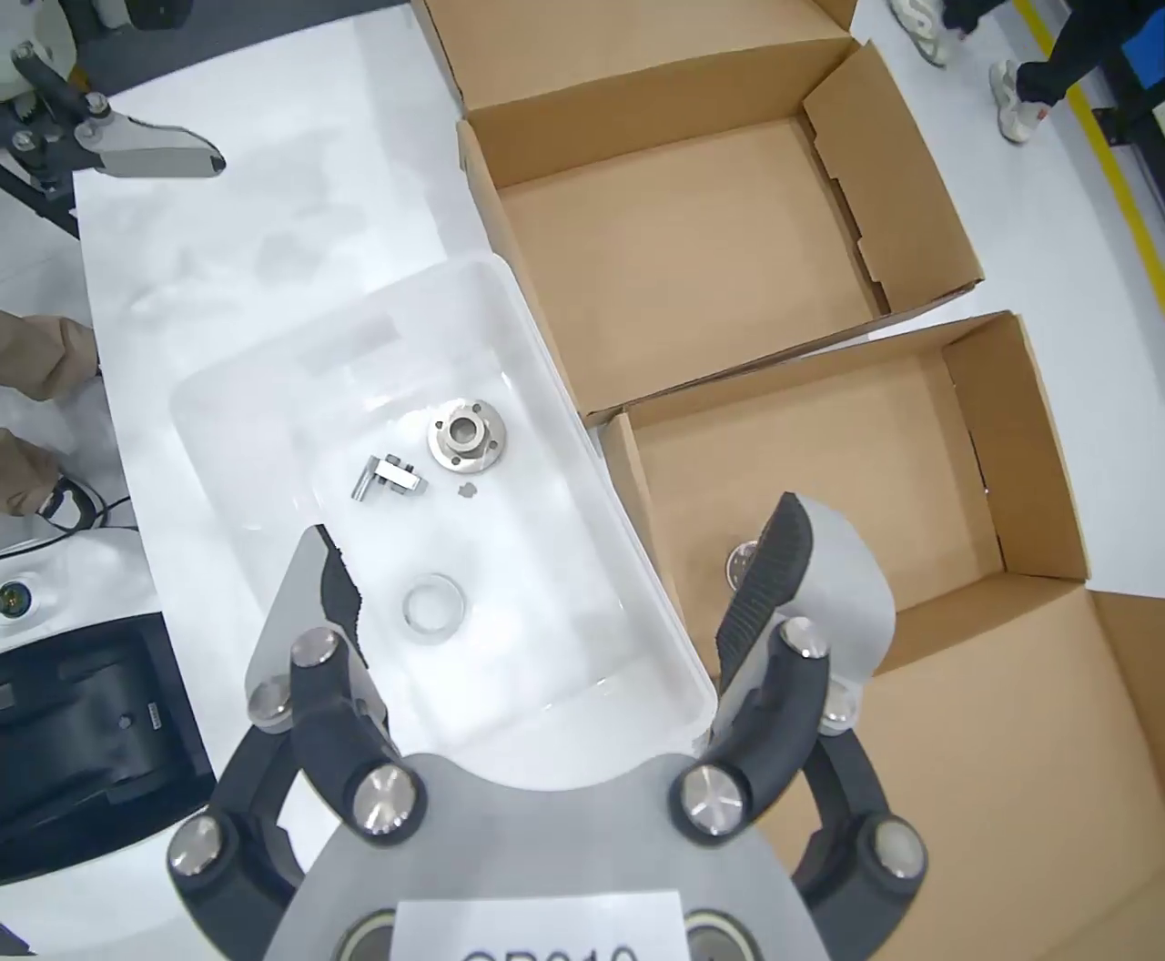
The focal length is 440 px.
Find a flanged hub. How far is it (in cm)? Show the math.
Location: (470, 439)
Endpoints: (427, 437), (505, 437)
Size in the image = 505 - 427 = 78 px
True size: about 5.7 cm
Distance = focal length * true size / size in the image = 440 * 5.7 / 78 = 32.2 cm
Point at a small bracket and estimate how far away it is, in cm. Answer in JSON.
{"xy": [390, 477], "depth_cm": 31.8}
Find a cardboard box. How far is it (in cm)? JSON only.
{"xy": [819, 429], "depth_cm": 35.4}
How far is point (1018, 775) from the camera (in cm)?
26.9
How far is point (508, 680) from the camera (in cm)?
32.8
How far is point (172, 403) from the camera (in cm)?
23.8
